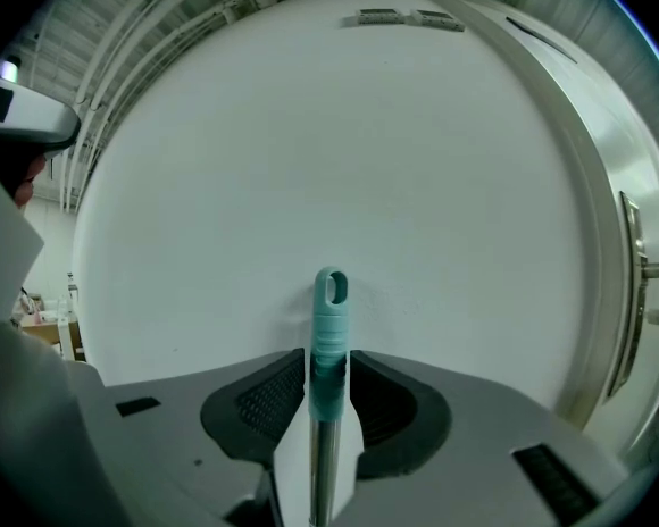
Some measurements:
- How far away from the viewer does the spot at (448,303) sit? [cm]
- 10.2 cm
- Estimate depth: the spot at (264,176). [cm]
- 13.9 cm
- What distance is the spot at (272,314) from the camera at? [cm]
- 12.7 cm
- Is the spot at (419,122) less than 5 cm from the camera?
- nope
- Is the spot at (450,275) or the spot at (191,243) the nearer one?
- the spot at (450,275)
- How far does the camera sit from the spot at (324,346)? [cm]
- 9.7 cm
